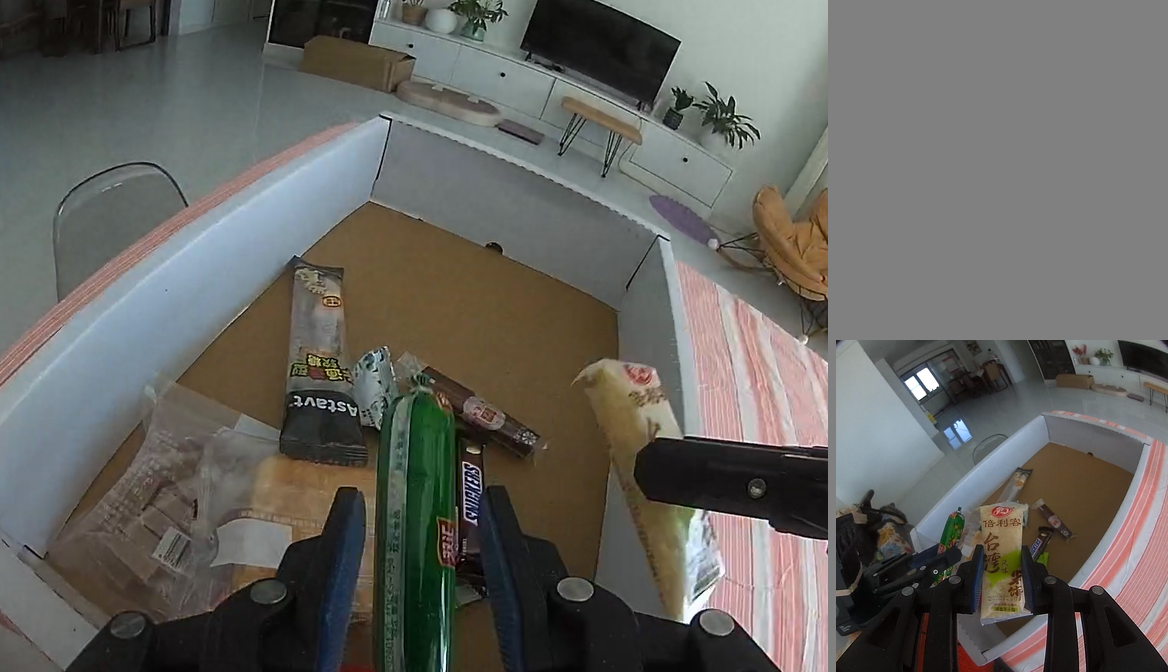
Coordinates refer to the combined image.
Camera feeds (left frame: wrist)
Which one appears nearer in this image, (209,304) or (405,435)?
(405,435)

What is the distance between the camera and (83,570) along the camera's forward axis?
0.551ft

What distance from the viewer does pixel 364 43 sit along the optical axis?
267.7cm

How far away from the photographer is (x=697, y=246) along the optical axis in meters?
2.068

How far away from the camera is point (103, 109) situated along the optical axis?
1.802 m

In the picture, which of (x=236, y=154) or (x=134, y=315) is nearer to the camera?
(x=134, y=315)

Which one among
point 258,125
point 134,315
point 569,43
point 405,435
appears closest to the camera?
point 405,435

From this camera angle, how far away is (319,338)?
0.966 feet

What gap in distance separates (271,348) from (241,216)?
9.4 cm

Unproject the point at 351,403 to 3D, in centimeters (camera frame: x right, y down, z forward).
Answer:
(-3.3, 3.5, 24.8)

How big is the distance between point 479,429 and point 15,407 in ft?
0.874

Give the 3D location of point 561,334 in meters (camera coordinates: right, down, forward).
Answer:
(0.136, -0.002, 0.423)

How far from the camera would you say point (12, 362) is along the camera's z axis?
236mm

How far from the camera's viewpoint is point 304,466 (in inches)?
8.06

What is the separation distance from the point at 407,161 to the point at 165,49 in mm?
3518

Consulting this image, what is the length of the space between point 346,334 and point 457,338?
91mm

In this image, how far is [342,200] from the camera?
0.438 metres

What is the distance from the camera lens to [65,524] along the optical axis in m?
0.186

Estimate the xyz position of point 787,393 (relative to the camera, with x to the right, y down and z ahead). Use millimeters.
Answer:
(452, 56, 440)

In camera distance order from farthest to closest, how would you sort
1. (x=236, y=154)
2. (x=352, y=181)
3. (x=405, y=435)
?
(x=236, y=154) > (x=352, y=181) > (x=405, y=435)

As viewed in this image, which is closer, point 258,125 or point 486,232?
point 486,232

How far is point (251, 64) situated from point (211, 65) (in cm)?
26.3

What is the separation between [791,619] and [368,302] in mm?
433
